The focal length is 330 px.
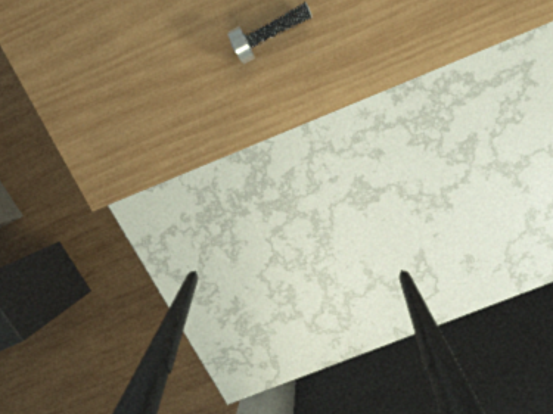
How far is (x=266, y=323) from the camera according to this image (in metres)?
0.400

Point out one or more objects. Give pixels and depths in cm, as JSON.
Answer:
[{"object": "bolt", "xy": [267, 31], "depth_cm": 30.9}]

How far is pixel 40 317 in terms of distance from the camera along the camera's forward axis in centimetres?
110.8

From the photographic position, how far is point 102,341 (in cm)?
138.3

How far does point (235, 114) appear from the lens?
34.8 centimetres

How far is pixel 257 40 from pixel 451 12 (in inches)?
7.37

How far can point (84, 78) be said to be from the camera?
14.04 inches

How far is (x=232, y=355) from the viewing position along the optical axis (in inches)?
16.33

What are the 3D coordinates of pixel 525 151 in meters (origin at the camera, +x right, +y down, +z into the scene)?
(0.258, -0.058, 0.325)

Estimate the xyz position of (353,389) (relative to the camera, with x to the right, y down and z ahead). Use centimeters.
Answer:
(12.8, 30.4, 54.4)

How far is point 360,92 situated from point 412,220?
0.147 metres

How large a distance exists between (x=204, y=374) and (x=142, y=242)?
117.9 centimetres

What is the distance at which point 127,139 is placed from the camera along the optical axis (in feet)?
1.202

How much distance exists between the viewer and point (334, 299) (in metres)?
0.384
